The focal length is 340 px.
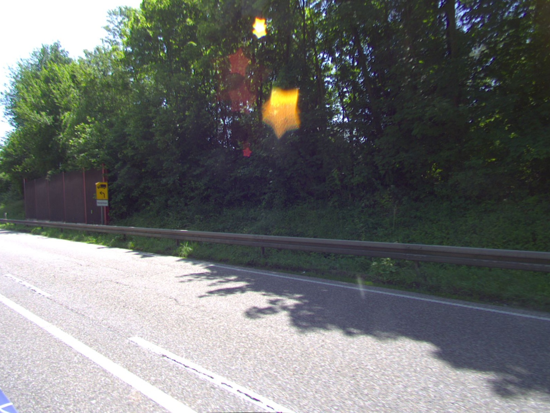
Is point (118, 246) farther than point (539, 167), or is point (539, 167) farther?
point (118, 246)

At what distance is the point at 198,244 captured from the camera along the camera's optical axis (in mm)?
12998

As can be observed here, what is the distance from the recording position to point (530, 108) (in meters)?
9.31

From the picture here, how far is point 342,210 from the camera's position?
12128 millimetres

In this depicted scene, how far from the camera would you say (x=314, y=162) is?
501 inches

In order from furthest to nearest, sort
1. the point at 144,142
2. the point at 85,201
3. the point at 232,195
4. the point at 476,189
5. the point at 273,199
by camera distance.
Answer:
the point at 85,201 > the point at 144,142 > the point at 232,195 > the point at 273,199 > the point at 476,189

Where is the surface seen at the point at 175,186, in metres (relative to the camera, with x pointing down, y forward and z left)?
(-1.05, 18.16, 5.40)

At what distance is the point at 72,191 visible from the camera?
22.8 meters

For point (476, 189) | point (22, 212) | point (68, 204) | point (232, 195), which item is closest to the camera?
point (476, 189)

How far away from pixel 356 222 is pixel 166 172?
14.2 metres

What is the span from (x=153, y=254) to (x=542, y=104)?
1205 centimetres

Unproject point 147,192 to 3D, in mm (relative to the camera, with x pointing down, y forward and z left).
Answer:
(-798, 20322, 7759)

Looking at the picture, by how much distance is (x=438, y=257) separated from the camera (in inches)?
258

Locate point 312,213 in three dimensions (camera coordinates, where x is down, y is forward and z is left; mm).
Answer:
(237, 12700, -1349)

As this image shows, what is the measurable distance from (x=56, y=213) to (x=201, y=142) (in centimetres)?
1615

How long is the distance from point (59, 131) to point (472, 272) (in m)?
30.4

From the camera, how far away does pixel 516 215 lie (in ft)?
28.9

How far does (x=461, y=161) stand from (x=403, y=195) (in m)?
1.92

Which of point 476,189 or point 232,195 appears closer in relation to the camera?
point 476,189

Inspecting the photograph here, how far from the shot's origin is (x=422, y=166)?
461 inches

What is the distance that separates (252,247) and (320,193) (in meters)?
4.63

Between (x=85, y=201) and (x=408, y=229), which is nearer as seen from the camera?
(x=408, y=229)

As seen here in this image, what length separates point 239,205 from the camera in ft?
52.1
